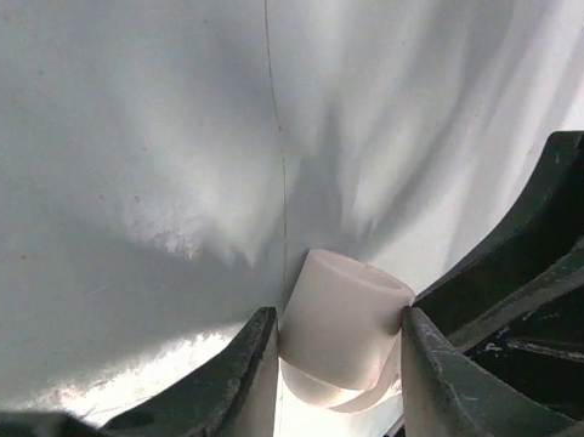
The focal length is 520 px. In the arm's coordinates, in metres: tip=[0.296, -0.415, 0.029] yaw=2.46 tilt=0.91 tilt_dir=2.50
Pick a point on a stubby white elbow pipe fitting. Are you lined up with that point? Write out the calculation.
Stubby white elbow pipe fitting: at (342, 313)
Spot straight below the gripper: (343, 315)
Error right in the picture ≈ -0.003 m
Error up in the picture ≈ 0.007 m
Picture right, in the arm's axes = (cos(yaw), sin(yaw)) = (cos(2.46), sin(2.46)) = (-0.777, 0.630)
Picture up, in the arm's axes = (-sin(yaw), cos(yaw)) = (-0.630, -0.777)
Move = error right × picture right + error up × picture up = -0.003 × (-0.777, 0.630) + 0.007 × (-0.630, -0.777) = (-0.002, -0.007) m
Goal = tip + move = (0.296, -0.415) + (-0.002, -0.007) = (0.294, -0.422) m
Length of the move = √((-0.002)² + (-0.007)²) = 0.007 m
Lined up (within 0.02 m)? 0.007 < 0.02, so yes
